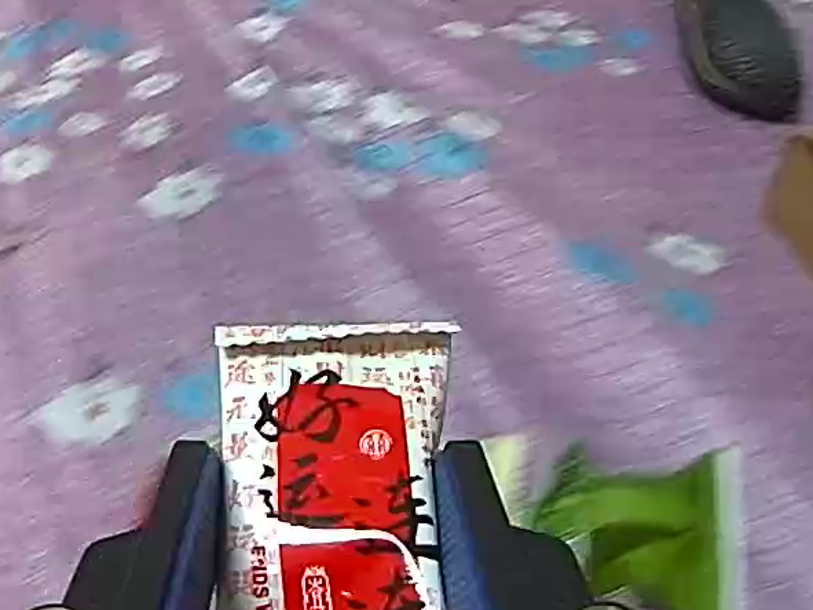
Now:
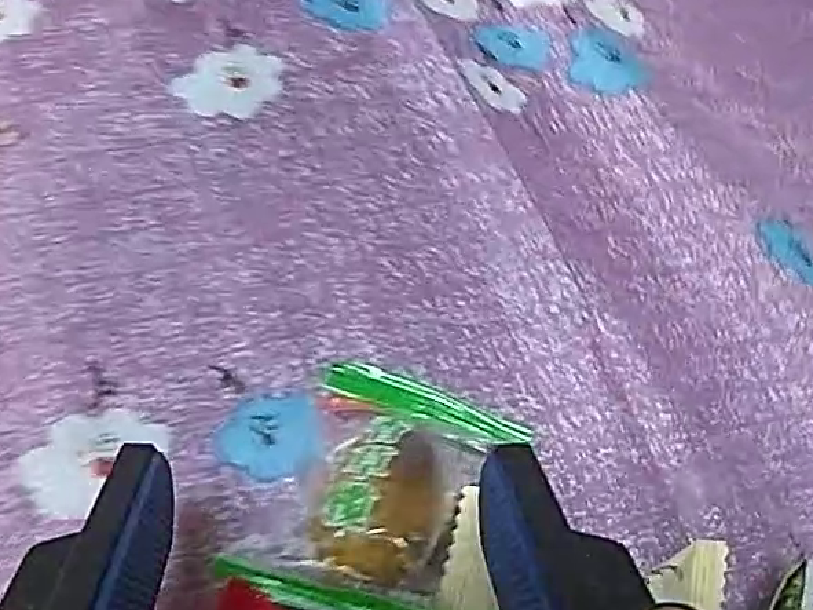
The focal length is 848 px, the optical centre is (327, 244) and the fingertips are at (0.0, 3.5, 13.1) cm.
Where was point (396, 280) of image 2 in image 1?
[291, 301]
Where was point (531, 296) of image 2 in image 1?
[385, 306]
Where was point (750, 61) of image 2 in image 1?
[594, 142]
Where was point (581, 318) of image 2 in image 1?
[421, 318]
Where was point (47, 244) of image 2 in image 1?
[60, 295]
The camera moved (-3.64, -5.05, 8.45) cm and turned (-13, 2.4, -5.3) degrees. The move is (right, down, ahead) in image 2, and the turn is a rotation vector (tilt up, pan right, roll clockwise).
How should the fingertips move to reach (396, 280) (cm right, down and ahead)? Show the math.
Same point in image 1: (291, 301)
Lens distortion: small
Corrected for the turn = (291, 301) rotated by (13, -2.4, 5.3) degrees = (258, 102)
Parallax in y = 102 - 280 = -178 px
Pixels from centre = 102 - 244 = -142 px
Depth = (focal length · move down - pixels from centre · move ahead) / parallax = (848 · (-5.05) - (-142) · 8.45) / (-178) = (-4282.4 - (-1199.9)) / (-178) = -3082.5 / (-178) = 17.3 cm
Right of the camera = (x - centre x) · depth / focal length = (396 - 327) · 17.3 / 848 = 1.4 cm
Down from the camera = (y - centre y) · depth / focal length = (280 - 244) · 17.3 / 848 = 0.7 cm
From the fingertips = (right, down, depth) - fingertips = (1.4, 0.7, 17.3) - (0.0, 3.5, 13.1) = (1.4, -2.8, 4.2) cm
Between the fingers? no
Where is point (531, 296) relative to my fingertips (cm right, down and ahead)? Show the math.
Same point in image 1: (385, 306)
Lens distortion: small
Corrected for the turn = (385, 306) rotated by (13, -2.4, 5.3) degrees = (353, 116)
Parallax in y = 116 - 296 = -180 px
Pixels from centre = 116 - 244 = -128 px
Depth = (focal length · move down - pixels from centre · move ahead) / parallax = (848 · (-5.05) - (-128) · 8.45) / (-180) = (-4282.4 - (-1081.6)) / (-180) = -3200.8 / (-180) = 17.8 cm
Right of the camera = (x - centre x) · depth / focal length = (531 - 327) · 17.8 / 848 = 4.3 cm
Down from the camera = (y - centre y) · depth / focal length = (296 - 244) · 17.8 / 848 = 1.1 cm
From the fingertips = (right, down, depth) - fingertips = (4.3, 1.1, 17.8) - (0.0, 3.5, 13.1) = (4.3, -2.4, 4.7) cm
Between the fingers? no
